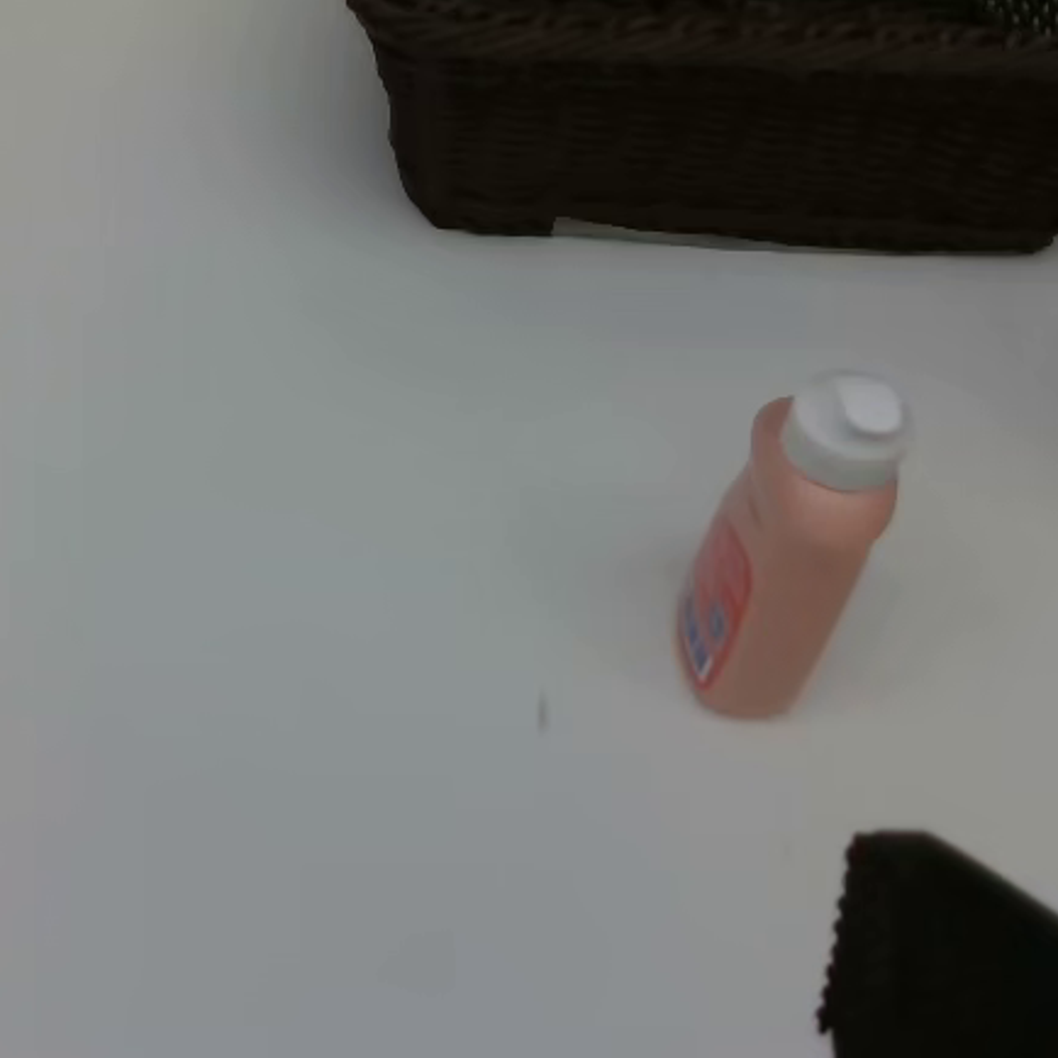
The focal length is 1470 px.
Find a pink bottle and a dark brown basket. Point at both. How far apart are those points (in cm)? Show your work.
Pink bottle: pixel (800, 520), depth ≈ 34.2 cm
Dark brown basket: pixel (813, 91), depth ≈ 45.7 cm
Offset in the image plane ≈ 13.8 cm
Depth offset = 45.7 - 34.2 = 11.5 cm
Distance = sqrt(offset in the image plane^2 + depth offset^2) = sqrt(13.8^2 + 11.5^2) = 18.0 cm
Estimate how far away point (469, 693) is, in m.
0.416
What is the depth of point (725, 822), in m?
0.393
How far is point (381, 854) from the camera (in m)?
0.386
